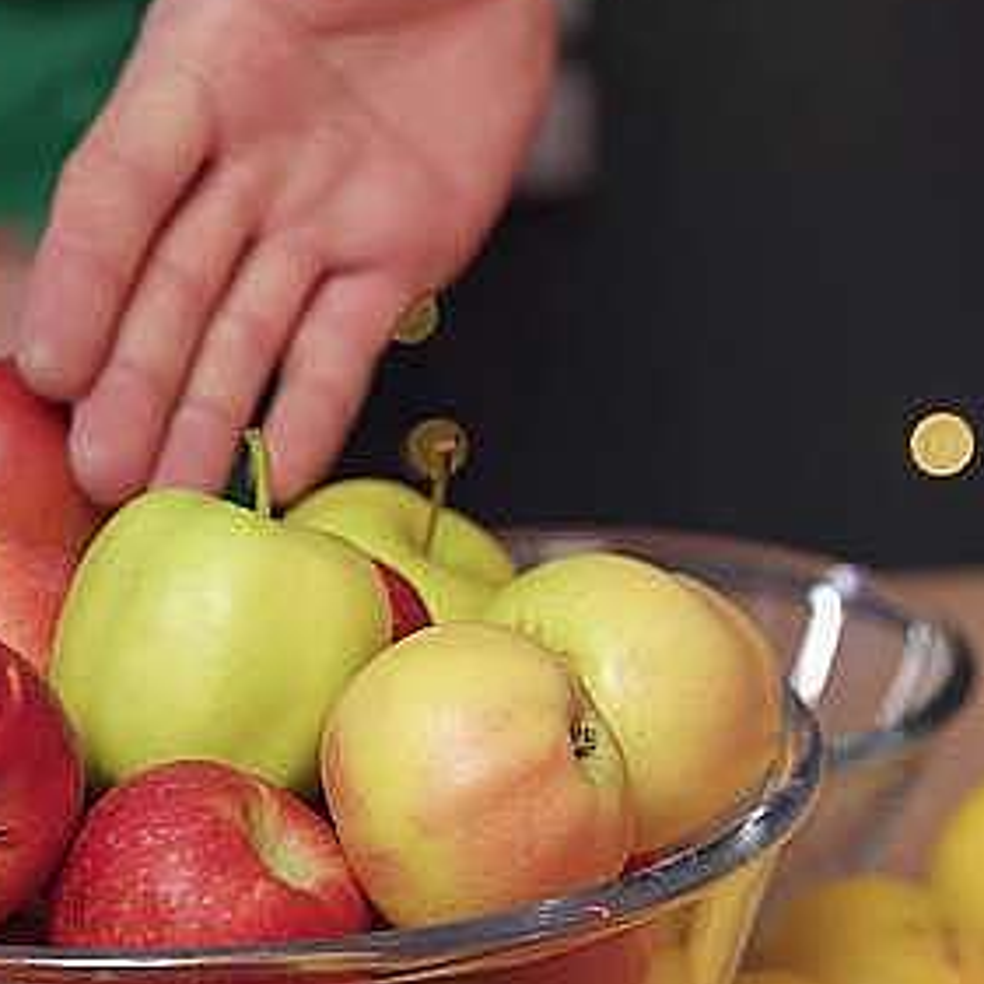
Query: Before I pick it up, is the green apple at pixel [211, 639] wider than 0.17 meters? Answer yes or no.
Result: no
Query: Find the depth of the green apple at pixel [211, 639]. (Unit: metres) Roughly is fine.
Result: I'd say 1.3 meters.
